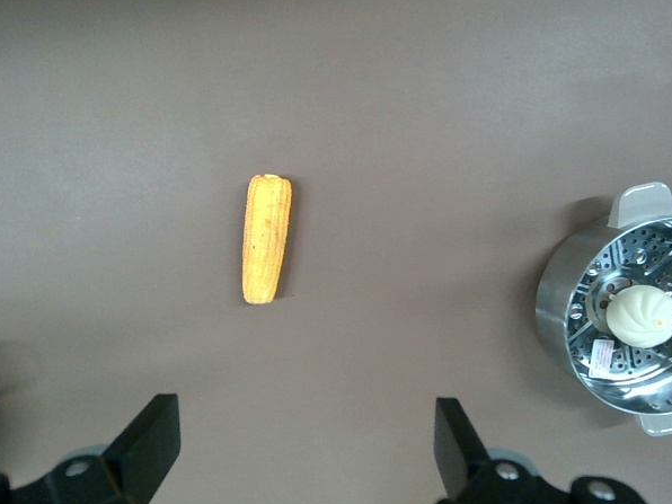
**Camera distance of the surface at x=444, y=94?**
It's about 20.7 inches away.

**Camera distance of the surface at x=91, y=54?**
It's about 20.2 inches away.

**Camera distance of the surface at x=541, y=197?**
It's about 21.6 inches away.

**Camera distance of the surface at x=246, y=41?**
It's about 20.2 inches away.

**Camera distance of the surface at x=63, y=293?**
It's about 22.1 inches away.

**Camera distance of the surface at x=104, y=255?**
It's about 21.8 inches away.

